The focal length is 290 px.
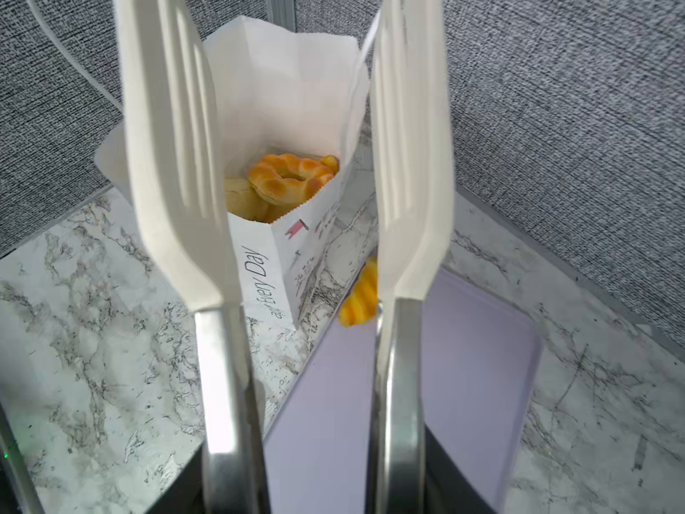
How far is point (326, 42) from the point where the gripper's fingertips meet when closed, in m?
0.281

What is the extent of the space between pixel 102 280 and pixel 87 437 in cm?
20.1

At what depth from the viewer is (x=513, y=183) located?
0.495 meters

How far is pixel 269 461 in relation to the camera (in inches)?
13.86

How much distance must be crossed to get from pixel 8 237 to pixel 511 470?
2.766 ft

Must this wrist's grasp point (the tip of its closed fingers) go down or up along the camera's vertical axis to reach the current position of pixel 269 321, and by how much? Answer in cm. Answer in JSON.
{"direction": "down", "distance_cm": 3.8}

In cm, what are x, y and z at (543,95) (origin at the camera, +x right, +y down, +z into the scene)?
(26.5, -20.1, 39.4)

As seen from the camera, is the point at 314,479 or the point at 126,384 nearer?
the point at 314,479

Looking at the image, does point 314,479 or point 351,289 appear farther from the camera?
point 351,289

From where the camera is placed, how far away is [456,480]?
0.067m

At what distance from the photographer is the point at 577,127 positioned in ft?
1.288

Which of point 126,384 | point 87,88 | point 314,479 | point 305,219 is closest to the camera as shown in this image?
point 305,219

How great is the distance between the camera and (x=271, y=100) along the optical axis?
0.328m

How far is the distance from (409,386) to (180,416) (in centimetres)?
40.8

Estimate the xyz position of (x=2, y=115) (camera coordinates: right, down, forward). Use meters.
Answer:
(-0.491, -0.191, 0.372)

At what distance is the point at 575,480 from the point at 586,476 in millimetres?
15

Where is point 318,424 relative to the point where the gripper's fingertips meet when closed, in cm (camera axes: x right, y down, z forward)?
(-2.4, 15.1, 27.6)

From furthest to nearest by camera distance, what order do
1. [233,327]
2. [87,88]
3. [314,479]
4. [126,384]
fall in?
[87,88], [126,384], [314,479], [233,327]

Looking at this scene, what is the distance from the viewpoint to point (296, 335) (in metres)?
0.414

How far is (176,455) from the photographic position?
0.348 m

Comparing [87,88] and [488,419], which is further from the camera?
[87,88]

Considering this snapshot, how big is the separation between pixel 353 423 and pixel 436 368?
13.1 cm

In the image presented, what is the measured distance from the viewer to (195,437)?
0.357m

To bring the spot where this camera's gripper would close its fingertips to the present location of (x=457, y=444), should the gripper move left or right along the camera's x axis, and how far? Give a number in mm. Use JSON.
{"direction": "right", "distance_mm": 149}

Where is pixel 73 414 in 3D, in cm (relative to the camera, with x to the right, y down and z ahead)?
(-35.0, 19.1, 35.4)

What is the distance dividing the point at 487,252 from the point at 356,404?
1.001 ft

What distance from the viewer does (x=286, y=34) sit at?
10.11 inches
